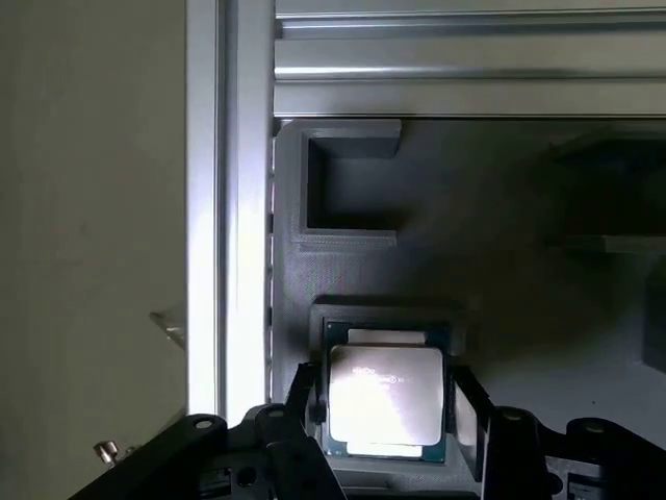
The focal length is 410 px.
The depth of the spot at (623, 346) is 15.2 centimeters.
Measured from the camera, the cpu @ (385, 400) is 14.7 centimeters away.
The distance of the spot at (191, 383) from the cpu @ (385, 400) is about 8.2 centimeters.
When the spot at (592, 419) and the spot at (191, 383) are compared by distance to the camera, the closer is the spot at (592, 419).
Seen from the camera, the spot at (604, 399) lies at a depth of 15.4 centimeters.
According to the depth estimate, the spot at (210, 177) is 16.5 centimeters from the camera.
